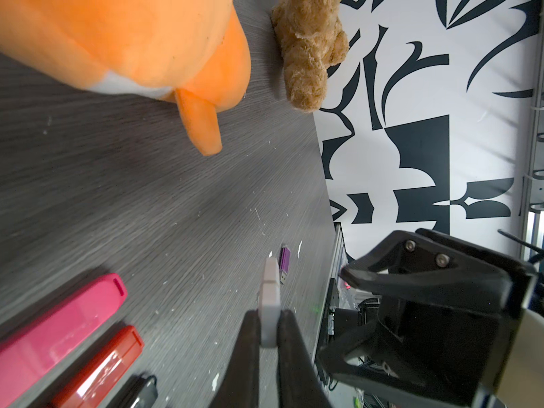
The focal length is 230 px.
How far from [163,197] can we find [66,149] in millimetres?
59

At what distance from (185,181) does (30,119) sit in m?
0.091

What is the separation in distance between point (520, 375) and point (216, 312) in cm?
19.3

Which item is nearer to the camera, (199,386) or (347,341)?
(347,341)

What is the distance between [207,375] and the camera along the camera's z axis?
0.600 feet

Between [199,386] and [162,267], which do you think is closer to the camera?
[162,267]

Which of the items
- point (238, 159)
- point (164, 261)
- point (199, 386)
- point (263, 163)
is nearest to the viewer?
point (164, 261)

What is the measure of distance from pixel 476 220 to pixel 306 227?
1.595 feet

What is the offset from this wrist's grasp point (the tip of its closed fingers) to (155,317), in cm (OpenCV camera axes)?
(-7.1, 2.1, 4.9)

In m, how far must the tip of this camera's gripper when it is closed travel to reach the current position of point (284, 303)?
0.245

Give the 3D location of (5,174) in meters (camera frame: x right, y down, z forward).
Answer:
(-0.108, -0.011, 0.089)

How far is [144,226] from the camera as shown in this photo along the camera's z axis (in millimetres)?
142

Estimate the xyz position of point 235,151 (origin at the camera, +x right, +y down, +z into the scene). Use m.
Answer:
(-0.040, -0.054, 0.243)

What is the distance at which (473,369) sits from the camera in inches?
5.19

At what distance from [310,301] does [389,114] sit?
45.9cm

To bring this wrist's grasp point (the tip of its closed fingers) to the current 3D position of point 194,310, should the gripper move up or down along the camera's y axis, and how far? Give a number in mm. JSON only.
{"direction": "down", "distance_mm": 29}

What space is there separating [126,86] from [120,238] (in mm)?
83

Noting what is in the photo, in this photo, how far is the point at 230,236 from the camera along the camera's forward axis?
0.224m

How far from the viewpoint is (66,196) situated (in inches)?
4.19

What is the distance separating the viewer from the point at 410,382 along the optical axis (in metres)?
0.133

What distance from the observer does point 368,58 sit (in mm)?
539

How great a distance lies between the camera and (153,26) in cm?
6.9

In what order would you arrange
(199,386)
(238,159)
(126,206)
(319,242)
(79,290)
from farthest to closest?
(319,242) → (238,159) → (199,386) → (126,206) → (79,290)

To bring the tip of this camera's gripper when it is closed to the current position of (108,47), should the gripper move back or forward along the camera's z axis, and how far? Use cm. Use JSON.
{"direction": "back", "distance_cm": 3.3}

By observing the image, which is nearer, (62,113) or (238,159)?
(62,113)

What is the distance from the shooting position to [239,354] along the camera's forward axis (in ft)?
0.232

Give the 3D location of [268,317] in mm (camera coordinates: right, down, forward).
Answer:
(-1, 40, 87)
